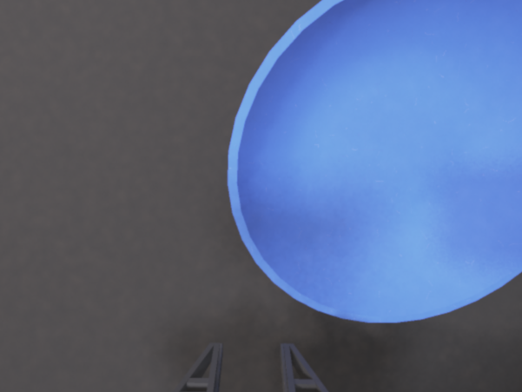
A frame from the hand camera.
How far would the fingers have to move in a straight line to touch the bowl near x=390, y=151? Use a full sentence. The bowl near x=390, y=151 is located 93 mm from the end effector's fingertips.
